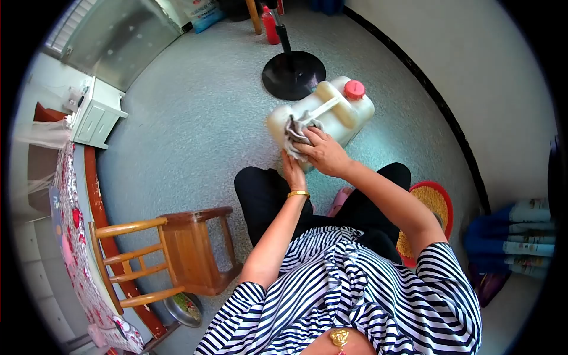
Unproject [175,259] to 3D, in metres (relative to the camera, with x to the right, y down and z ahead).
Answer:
(-0.474, 0.340, 0.623)

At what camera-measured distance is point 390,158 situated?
829mm

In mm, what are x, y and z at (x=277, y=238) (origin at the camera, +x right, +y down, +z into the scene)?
(-18, 125, 380)

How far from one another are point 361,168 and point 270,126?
26.8 cm

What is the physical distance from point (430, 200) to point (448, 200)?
0.151 meters

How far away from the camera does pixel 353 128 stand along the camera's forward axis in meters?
0.504

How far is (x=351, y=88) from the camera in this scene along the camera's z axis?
46.1cm

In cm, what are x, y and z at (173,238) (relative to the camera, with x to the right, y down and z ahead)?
(-47.6, 24.4, 63.2)

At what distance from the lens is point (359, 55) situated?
2.745 ft

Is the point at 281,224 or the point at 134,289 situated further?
the point at 134,289

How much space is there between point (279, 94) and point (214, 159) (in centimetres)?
50.5

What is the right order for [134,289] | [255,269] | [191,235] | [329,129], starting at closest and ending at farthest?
[255,269] → [329,129] → [191,235] → [134,289]

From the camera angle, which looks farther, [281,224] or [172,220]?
[172,220]

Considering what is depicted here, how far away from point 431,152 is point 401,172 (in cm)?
55.3

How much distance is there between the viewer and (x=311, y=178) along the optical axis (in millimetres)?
870

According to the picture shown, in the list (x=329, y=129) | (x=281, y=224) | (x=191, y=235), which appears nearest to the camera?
(x=281, y=224)

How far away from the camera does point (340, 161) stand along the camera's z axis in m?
0.389

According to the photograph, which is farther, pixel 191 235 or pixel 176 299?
pixel 176 299

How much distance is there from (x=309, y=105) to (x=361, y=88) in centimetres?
17.0

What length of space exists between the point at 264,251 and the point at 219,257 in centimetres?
67.5

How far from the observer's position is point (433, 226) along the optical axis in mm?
245

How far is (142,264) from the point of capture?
507 millimetres

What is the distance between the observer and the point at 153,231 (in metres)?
0.946
